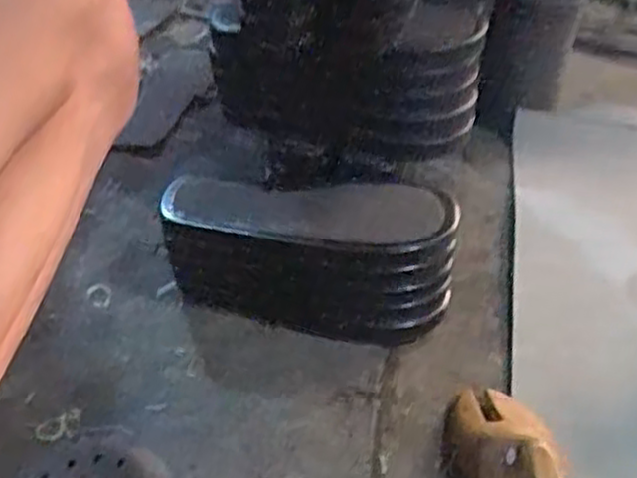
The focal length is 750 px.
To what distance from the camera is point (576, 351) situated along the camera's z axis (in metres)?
0.689

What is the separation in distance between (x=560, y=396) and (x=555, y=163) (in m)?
0.347

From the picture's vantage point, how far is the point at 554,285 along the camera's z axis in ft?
2.477

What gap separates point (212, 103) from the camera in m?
0.949

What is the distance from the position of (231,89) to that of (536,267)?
0.414 m

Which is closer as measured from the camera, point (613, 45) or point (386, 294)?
point (386, 294)

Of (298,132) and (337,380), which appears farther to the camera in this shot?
(298,132)

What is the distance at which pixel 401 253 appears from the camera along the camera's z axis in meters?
0.620

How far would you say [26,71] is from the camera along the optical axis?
0.467 metres

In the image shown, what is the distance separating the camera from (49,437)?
2.019 ft

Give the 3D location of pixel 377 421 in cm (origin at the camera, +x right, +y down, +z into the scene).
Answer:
(4.9, 15.3, 61.8)

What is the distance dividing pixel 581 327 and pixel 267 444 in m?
0.318

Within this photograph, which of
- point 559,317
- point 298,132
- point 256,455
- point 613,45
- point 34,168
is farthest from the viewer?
point 613,45

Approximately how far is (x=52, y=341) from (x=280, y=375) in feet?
0.726

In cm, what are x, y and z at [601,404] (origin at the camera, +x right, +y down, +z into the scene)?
(24.3, 14.3, 64.8)

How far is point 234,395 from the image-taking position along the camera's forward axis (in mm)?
639

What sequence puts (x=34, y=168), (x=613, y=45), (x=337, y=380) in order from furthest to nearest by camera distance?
(x=613, y=45), (x=337, y=380), (x=34, y=168)

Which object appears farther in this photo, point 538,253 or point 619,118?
point 619,118

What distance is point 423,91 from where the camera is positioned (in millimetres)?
710

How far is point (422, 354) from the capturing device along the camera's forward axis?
0.677 meters

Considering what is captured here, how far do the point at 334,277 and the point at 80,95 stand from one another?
280 millimetres

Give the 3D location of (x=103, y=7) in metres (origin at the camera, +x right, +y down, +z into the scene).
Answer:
(-0.131, -0.140, 0.464)

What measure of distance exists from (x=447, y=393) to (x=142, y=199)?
0.385 meters
